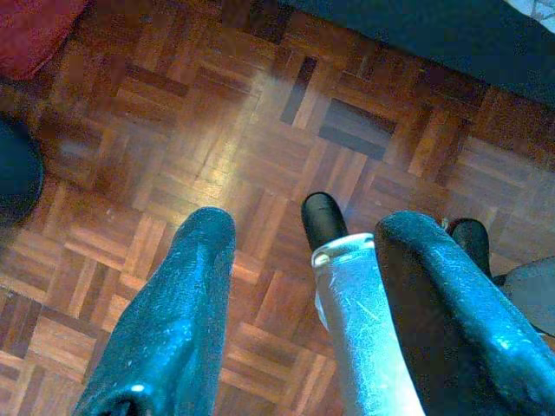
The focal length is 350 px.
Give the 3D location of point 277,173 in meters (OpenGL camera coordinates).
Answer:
(-0.007, 0.062, -0.665)

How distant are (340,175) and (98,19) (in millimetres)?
546

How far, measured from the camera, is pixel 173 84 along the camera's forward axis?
2.182ft

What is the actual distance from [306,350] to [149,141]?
0.507 m

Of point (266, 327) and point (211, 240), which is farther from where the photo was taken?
point (266, 327)

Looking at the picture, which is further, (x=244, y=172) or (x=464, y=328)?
(x=244, y=172)

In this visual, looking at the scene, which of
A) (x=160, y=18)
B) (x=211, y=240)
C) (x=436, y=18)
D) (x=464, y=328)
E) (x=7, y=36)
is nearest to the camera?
(x=464, y=328)

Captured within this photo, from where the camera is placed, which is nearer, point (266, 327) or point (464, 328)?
point (464, 328)

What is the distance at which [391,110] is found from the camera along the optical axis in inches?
25.53

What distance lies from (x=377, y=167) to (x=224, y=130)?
0.296 meters

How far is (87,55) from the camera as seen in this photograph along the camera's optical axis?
67.0 cm

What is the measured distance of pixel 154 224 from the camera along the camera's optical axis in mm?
684

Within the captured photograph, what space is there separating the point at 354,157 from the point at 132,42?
1.555 ft

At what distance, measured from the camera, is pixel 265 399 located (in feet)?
2.291

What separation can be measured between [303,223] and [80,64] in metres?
0.526

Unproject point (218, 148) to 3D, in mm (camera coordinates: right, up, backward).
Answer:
(-117, 110, -668)

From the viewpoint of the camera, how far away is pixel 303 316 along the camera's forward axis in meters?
0.682

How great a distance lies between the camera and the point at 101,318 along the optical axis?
2.311 ft

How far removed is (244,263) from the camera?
680 millimetres

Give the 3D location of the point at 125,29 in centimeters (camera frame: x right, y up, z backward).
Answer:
(-29.5, 33.7, -66.3)

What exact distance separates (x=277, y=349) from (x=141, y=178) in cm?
42.6

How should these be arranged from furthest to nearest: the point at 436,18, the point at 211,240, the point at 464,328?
the point at 436,18 > the point at 211,240 > the point at 464,328

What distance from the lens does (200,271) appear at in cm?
6.6
